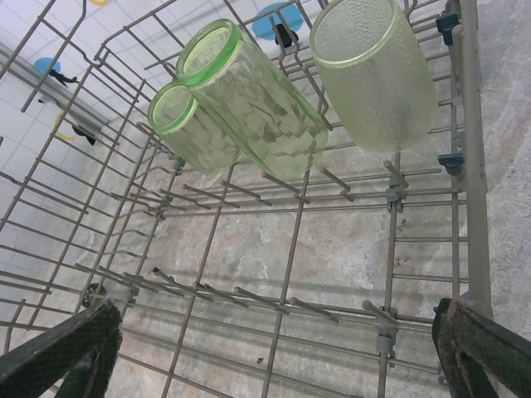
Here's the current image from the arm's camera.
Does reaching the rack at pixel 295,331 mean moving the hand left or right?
Right.
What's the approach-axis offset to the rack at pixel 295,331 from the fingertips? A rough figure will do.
~14 centimeters.
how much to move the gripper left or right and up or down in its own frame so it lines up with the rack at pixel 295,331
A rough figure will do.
Right: 2 centimeters / down: 17 centimeters.
